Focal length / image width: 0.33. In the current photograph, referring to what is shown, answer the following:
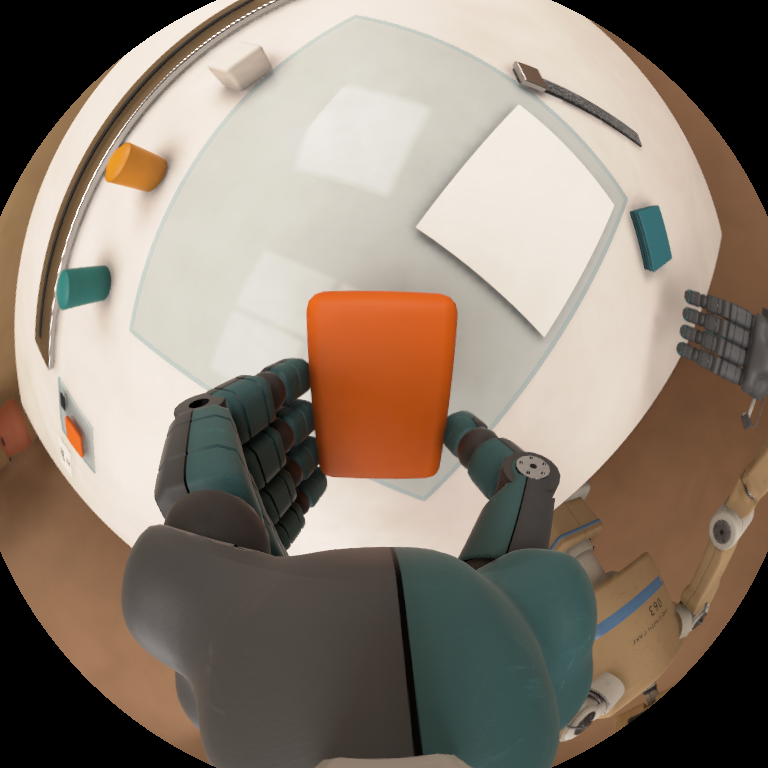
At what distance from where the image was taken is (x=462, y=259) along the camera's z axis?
0.219 m

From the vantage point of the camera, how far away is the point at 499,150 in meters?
0.169

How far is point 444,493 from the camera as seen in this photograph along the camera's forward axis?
343 mm

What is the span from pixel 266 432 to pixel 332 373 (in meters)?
0.050

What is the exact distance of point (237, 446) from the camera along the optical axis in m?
0.067

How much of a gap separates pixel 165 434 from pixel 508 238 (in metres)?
0.531

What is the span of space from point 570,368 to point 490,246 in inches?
7.87

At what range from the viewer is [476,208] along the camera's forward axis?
198mm

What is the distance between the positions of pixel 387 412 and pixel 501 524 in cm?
9.3

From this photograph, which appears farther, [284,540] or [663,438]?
[663,438]

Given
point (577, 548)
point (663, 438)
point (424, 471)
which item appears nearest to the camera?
point (424, 471)

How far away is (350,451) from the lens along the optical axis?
0.161 metres

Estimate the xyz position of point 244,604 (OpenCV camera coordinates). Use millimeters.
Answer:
(-18, 28, 20)

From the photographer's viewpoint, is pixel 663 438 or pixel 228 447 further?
pixel 663 438

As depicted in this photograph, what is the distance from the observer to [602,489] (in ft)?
4.269

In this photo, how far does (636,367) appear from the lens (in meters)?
0.287

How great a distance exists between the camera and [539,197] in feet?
0.622

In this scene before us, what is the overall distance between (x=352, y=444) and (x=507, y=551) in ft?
0.377

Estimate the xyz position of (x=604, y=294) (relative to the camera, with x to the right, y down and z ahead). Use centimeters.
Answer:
(30.8, -12.5, 24.2)

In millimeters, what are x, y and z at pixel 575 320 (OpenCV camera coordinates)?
(249, -83, 255)

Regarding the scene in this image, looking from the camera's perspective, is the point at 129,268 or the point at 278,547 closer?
the point at 278,547

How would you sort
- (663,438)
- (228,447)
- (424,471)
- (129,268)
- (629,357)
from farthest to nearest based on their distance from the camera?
(663,438)
(629,357)
(129,268)
(424,471)
(228,447)

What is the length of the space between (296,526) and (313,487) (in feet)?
0.106
